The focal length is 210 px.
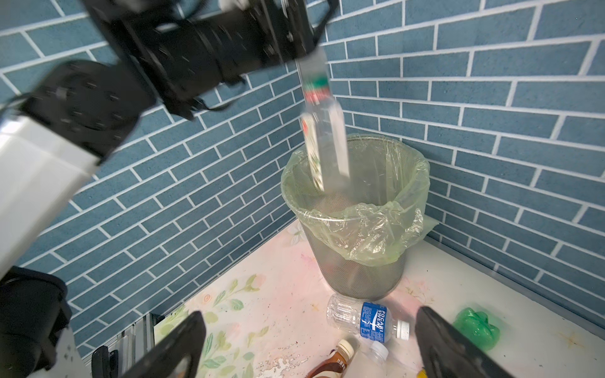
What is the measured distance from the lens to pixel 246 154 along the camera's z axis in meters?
0.652

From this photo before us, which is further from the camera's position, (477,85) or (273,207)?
(273,207)

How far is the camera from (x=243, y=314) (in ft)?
1.850

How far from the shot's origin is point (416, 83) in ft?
1.410

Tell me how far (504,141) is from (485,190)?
10.5 centimetres

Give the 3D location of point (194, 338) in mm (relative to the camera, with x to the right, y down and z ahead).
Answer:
(-47, 54, 88)

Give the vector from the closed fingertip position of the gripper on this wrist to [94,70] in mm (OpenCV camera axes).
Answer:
(-156, -139, 62)

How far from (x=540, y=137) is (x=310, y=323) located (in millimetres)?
536

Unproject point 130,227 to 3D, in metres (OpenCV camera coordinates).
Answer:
(-0.447, 0.070, 0.535)

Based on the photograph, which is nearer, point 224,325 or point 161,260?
point 224,325

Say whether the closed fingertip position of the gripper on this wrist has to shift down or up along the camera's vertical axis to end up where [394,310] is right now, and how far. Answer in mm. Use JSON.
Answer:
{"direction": "down", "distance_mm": 186}

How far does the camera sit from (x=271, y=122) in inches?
26.18

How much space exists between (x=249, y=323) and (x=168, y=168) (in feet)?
1.390

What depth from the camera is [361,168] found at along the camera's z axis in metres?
0.538

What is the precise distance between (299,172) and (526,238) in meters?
0.470

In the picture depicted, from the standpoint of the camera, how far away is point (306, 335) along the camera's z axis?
0.487 m

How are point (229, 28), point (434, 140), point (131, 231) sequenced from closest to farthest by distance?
point (229, 28), point (434, 140), point (131, 231)

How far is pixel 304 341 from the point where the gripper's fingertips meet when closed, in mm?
462

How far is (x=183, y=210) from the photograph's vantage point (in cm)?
59.8

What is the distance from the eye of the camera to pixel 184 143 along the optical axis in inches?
21.41

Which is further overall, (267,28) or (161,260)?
(161,260)

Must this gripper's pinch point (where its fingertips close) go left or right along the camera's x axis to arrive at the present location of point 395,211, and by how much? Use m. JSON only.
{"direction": "right", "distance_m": 0.124}

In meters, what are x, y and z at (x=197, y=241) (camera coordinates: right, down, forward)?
(-0.339, 0.124, 0.652)

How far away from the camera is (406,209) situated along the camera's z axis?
299 mm

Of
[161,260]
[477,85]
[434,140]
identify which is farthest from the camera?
[161,260]

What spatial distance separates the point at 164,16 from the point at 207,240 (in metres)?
0.590

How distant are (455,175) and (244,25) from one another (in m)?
0.473
